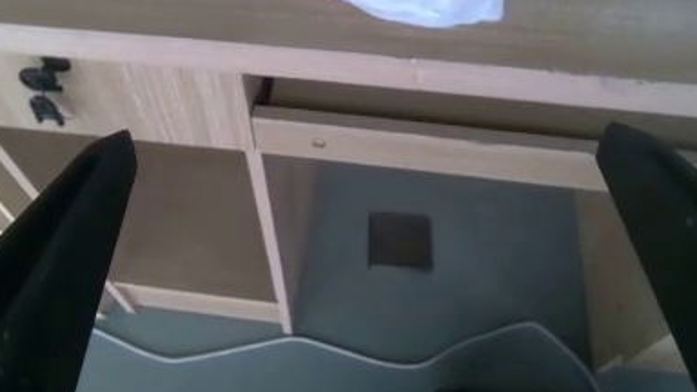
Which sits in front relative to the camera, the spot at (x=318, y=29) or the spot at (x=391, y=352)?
the spot at (x=318, y=29)
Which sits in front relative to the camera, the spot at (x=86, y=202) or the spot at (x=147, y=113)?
the spot at (x=86, y=202)
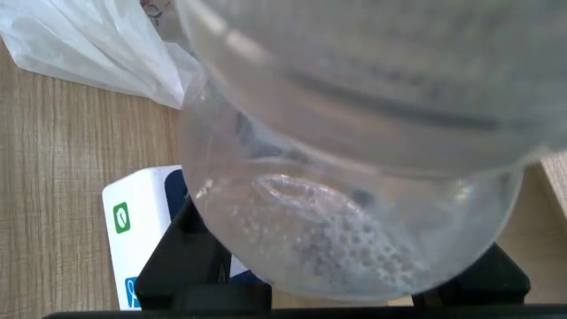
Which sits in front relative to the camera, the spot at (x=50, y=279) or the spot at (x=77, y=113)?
the spot at (x=50, y=279)
